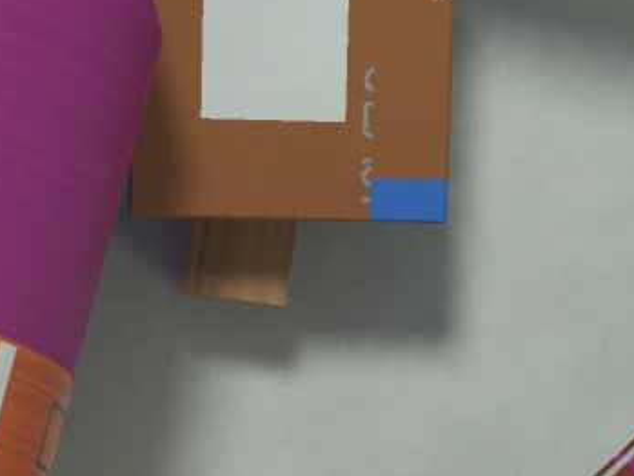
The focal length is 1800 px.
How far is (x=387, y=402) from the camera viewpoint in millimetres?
485

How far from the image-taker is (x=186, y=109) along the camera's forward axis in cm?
42.9

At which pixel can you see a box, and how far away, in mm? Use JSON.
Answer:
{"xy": [297, 39], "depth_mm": 428}

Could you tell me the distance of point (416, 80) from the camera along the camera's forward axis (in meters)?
0.429

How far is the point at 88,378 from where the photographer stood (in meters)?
0.485

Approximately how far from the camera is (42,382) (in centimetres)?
35.3

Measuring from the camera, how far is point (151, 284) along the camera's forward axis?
1.599ft

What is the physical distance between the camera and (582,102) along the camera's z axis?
0.491 meters
